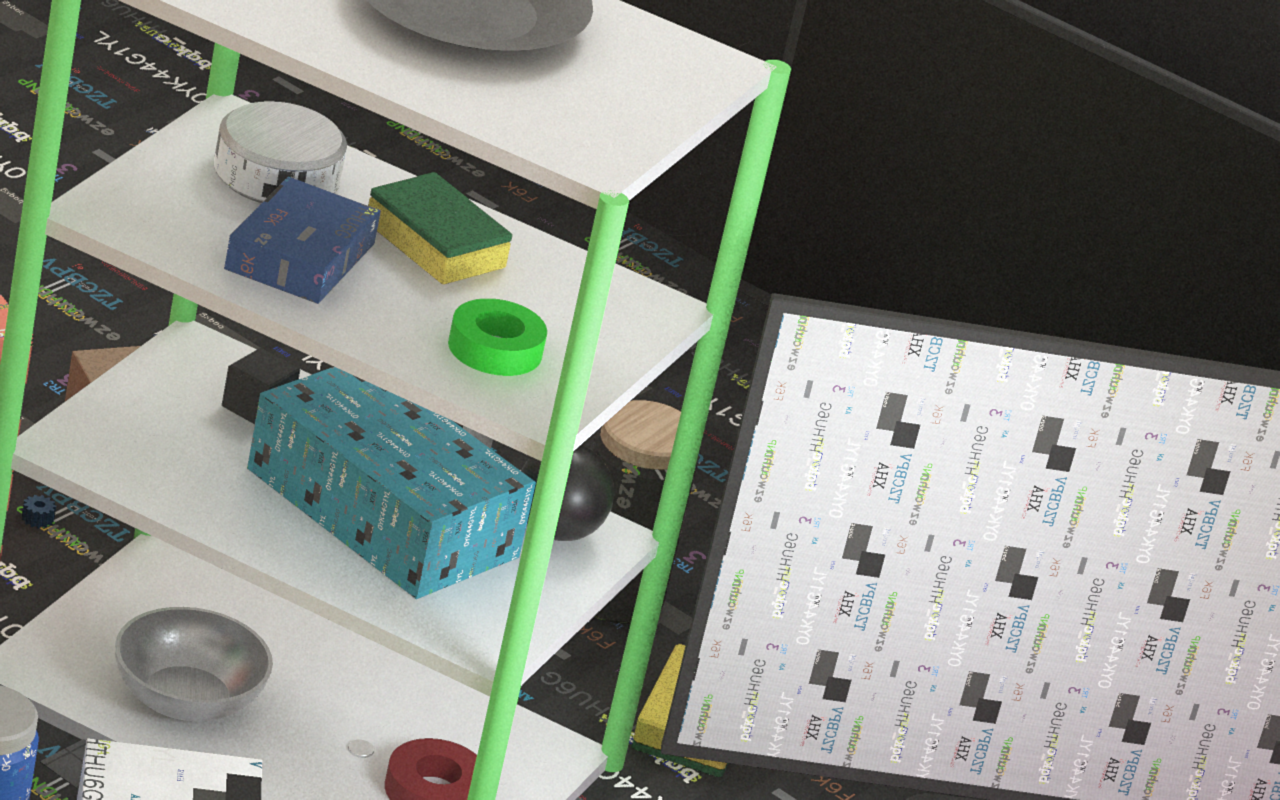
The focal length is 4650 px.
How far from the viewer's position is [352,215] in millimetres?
3009

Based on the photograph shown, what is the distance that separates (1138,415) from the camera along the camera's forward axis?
3008mm

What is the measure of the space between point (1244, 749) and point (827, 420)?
0.397 metres

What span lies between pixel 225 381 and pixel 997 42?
0.632 m

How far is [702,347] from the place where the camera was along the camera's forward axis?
3061 mm

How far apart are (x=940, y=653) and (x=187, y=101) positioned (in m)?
1.082

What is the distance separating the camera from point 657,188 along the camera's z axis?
3875 millimetres

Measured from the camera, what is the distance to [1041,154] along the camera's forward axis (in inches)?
134.36

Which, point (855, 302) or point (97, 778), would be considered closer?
point (97, 778)

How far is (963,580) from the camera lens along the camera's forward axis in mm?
3075

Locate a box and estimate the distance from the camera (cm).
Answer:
(302, 240), 297.1 cm

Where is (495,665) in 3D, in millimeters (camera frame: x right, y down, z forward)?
(-93, 171, 2988)

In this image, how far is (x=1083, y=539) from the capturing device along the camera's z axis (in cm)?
306.0

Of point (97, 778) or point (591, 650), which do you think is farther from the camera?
point (591, 650)

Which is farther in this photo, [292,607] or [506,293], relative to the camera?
[292,607]

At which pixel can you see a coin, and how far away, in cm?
(361, 748), 319.0 cm

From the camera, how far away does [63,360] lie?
3549 mm

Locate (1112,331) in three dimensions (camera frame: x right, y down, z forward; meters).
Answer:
(0.349, -0.051, 3.435)

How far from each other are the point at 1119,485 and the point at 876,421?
0.554 feet
